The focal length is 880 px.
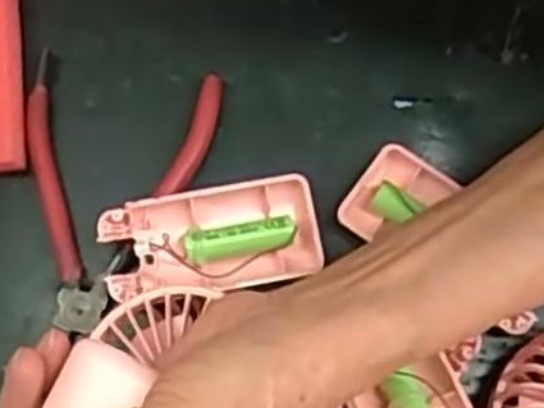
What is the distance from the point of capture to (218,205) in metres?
0.392

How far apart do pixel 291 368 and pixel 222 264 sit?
12.0 cm

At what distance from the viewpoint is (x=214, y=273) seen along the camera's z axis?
1.268 feet

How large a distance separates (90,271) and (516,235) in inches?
7.17

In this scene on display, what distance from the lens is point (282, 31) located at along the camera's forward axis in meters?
0.435

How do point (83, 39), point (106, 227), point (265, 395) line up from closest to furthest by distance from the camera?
point (265, 395) < point (106, 227) < point (83, 39)

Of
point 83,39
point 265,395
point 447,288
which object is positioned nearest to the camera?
point 265,395

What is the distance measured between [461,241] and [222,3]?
0.615 feet

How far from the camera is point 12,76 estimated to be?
40.3 centimetres

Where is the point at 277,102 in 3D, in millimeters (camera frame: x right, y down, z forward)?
(2, -48, 424)

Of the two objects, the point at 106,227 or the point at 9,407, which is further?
the point at 106,227

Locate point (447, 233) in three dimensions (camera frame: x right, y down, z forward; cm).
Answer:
(6.2, 1.1, 32.2)

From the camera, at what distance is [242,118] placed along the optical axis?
1.378ft

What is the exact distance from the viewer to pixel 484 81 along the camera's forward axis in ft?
1.398

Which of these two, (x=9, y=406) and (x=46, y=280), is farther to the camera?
(x=46, y=280)

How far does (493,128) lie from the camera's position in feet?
1.378

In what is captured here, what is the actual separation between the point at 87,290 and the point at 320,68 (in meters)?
0.154

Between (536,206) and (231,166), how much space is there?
143mm

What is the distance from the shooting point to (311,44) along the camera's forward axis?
43.2cm

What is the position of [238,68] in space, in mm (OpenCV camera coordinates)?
(-16, -65, 427)

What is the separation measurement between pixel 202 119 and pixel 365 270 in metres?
0.131

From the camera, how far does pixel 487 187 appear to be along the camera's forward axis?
34.3 cm

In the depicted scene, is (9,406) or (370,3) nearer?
(9,406)
